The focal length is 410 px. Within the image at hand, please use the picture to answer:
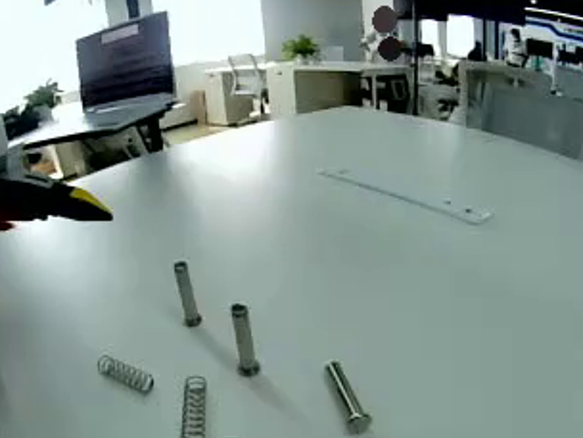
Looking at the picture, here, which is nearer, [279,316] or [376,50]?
[279,316]

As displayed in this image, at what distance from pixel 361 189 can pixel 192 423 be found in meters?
0.456

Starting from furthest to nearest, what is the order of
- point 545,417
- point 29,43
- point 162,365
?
point 29,43 → point 162,365 → point 545,417

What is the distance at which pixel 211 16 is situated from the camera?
14.742 ft

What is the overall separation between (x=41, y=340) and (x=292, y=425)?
0.255m

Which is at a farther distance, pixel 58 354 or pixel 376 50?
pixel 376 50

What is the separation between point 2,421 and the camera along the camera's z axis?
230 mm

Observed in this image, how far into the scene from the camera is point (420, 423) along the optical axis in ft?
0.771

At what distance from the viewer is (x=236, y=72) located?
4.333 metres

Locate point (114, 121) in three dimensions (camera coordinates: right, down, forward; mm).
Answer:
(-396, -237, 858)

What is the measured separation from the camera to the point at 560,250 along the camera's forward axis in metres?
0.443

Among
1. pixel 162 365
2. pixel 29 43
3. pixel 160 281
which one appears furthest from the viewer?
pixel 29 43

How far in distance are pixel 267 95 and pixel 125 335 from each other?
428.7 cm

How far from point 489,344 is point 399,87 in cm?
422.7

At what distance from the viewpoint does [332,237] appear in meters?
0.479

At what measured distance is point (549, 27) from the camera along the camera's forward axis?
500.5 centimetres

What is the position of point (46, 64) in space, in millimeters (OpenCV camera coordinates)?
(-2364, -1687, 3379)

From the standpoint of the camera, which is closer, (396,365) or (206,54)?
(396,365)

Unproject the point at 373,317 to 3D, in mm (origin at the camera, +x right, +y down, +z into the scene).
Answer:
(71, 83, 339)

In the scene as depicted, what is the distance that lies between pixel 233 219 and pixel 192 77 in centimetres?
450.2

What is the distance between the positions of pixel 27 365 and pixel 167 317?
141 mm

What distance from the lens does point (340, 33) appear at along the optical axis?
568.8 cm

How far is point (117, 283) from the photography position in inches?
16.07
